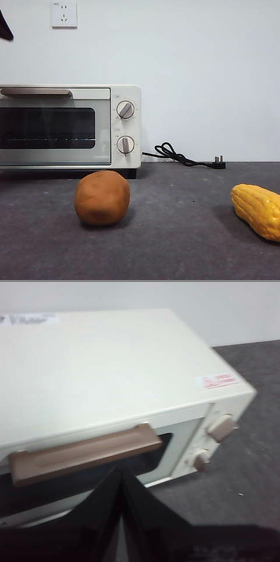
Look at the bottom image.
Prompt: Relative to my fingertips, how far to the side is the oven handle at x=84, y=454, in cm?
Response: The off-center distance of the oven handle at x=84, y=454 from the gripper centerline is 3.2 centimetres left.

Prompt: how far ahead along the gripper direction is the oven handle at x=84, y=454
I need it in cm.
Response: The remaining forward travel before the fingers are even with the oven handle at x=84, y=454 is 9.8 centimetres.

